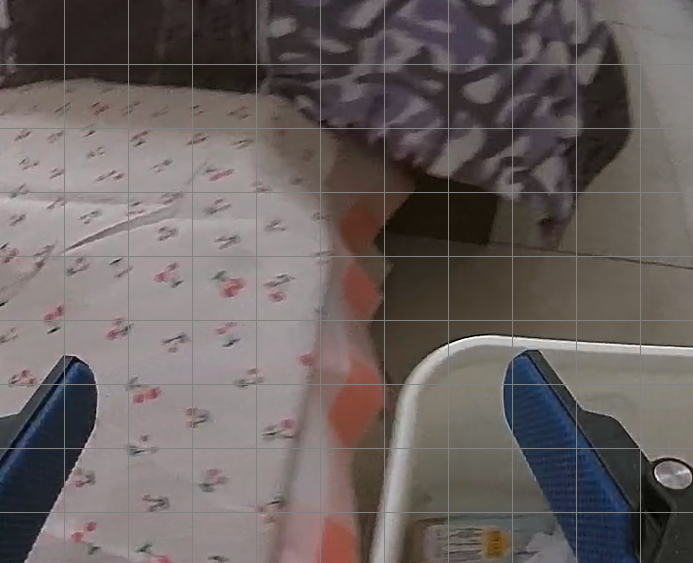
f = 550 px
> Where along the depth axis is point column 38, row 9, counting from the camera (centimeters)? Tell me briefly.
41.1 cm or so.
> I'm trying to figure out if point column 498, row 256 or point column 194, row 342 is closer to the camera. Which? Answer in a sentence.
Pretty sure it's point column 194, row 342.
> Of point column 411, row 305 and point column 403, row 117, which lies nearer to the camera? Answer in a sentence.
That would be point column 403, row 117.
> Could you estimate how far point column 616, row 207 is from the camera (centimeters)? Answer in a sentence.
That's 65.9 cm.
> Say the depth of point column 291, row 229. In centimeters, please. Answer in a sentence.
Its depth is about 32.5 cm.
